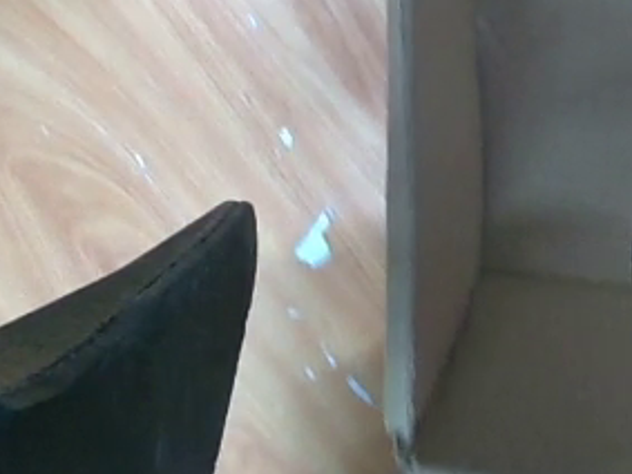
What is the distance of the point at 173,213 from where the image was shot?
0.23m

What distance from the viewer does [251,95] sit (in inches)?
8.07

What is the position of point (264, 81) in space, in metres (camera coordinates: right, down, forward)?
(-0.012, -0.036, 0.202)

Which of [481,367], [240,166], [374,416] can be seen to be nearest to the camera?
[481,367]

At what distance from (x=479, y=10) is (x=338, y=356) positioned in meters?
0.10

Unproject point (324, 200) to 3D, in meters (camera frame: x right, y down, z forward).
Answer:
(0.002, -0.009, 0.211)

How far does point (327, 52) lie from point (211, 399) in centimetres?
9.2

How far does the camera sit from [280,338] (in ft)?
0.77

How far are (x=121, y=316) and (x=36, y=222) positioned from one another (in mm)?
148

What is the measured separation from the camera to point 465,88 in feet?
0.60

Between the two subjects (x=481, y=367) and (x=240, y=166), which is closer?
(x=481, y=367)

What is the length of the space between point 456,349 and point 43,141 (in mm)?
117

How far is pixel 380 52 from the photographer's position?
19.0 centimetres

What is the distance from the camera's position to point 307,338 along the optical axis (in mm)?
231

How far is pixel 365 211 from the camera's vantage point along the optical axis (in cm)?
20.9

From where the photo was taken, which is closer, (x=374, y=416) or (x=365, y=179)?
(x=365, y=179)

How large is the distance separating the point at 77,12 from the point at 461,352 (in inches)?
4.69

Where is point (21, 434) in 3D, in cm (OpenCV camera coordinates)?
(-2.4, 1.6, 7.8)

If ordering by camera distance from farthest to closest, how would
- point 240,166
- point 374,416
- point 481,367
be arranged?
point 374,416 → point 240,166 → point 481,367

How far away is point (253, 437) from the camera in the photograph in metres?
0.25

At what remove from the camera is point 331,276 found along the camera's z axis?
220mm

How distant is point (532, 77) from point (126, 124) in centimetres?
10.0

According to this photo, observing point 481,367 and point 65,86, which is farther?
point 65,86
